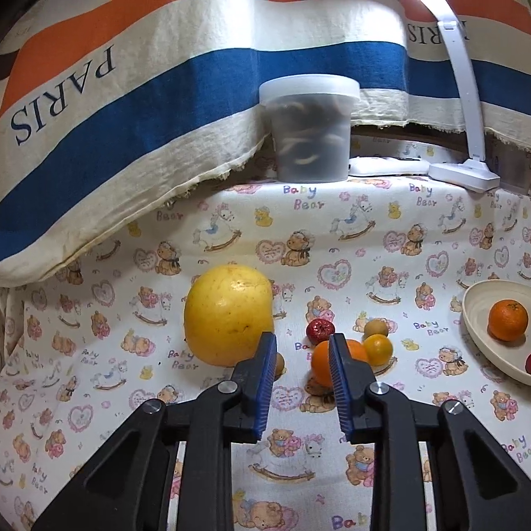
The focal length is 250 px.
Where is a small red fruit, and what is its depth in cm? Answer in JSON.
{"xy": [320, 329], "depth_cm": 23.2}
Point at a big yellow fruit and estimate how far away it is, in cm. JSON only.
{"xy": [229, 303], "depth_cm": 17.8}
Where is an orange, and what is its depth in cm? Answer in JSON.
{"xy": [507, 316], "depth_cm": 19.2}
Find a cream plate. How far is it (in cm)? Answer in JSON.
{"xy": [482, 297], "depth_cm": 26.5}
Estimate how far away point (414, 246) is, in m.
0.27
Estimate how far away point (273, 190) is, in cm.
21.9
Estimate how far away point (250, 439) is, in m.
0.06
